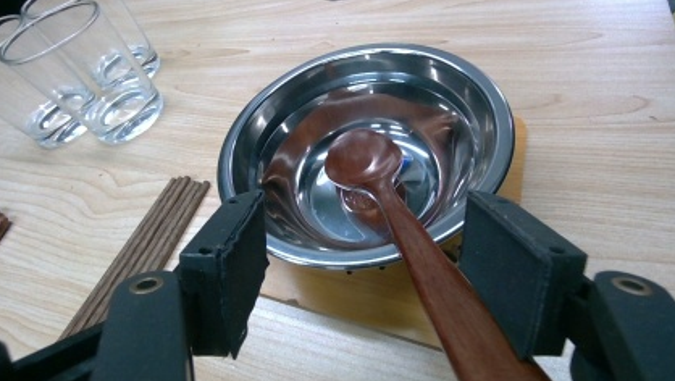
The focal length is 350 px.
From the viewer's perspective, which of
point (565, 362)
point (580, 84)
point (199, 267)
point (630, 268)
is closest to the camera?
point (199, 267)

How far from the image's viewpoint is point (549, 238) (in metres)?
0.071

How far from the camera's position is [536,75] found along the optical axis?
22.5 cm

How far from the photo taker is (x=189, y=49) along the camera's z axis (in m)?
0.354

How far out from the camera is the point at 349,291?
169 mm

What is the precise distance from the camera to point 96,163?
0.923ft

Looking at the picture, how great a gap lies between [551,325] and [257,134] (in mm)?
161

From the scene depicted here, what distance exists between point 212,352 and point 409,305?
108 mm

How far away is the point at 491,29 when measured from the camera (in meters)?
0.261

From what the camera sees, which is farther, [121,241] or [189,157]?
[189,157]

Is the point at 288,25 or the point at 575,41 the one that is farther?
the point at 288,25

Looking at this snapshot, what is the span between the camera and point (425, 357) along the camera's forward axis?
0.486ft

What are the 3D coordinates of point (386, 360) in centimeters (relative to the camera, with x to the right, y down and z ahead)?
(2.1, 7.4, 15.1)

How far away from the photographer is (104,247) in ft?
0.747

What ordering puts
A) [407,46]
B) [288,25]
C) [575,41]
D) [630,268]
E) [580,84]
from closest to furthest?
1. [630,268]
2. [407,46]
3. [580,84]
4. [575,41]
5. [288,25]

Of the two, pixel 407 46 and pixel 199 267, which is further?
pixel 407 46

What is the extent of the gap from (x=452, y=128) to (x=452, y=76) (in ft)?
0.084

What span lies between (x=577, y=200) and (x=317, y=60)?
0.511 ft

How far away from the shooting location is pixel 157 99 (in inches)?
11.71

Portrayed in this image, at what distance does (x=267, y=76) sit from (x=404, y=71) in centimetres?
14.1

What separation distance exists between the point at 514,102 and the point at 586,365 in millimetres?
188

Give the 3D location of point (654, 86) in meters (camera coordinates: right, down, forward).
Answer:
(0.180, -0.059, 0.199)

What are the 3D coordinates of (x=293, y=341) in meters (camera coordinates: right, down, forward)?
(-0.021, 0.071, 0.165)
